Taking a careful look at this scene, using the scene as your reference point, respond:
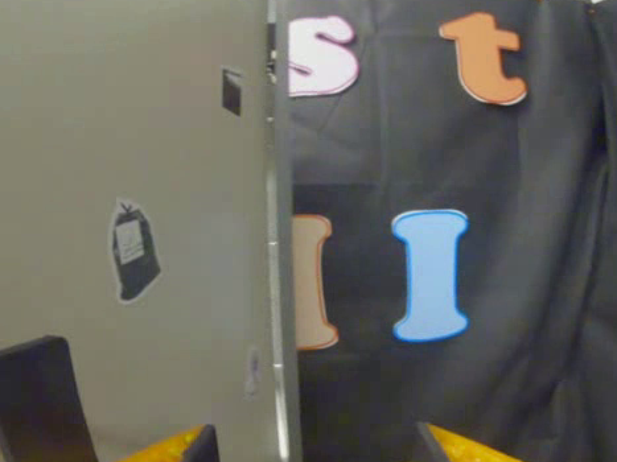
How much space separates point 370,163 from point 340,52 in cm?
27.8

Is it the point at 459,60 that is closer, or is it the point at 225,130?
the point at 225,130

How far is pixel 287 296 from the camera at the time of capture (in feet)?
1.316

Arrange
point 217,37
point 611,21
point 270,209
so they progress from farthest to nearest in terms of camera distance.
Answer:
point 611,21 → point 270,209 → point 217,37

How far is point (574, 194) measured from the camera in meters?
0.794

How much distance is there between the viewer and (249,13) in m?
0.349

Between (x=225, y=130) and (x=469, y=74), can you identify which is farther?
(x=469, y=74)

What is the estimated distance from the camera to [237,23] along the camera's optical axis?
1.063 feet

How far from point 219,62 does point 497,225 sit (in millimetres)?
704

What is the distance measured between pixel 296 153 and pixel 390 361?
50.7 centimetres

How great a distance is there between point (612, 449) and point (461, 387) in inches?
16.36

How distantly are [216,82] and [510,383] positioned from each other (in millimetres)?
897

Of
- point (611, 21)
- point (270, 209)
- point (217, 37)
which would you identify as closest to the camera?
point (217, 37)

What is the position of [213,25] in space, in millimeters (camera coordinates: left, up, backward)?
(71, 174, -281)

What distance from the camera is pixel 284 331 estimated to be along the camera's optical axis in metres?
0.400

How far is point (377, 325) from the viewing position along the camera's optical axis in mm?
824

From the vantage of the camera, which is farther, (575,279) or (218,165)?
(575,279)

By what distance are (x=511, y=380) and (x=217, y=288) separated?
810 millimetres

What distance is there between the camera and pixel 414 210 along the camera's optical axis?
81.9 cm

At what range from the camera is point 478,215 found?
2.693ft

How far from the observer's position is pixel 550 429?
0.852m

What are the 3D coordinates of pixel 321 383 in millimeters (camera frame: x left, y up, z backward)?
(-25, -354, -828)

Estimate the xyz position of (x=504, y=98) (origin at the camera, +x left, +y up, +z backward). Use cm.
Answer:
(-40.7, 33.0, -81.3)
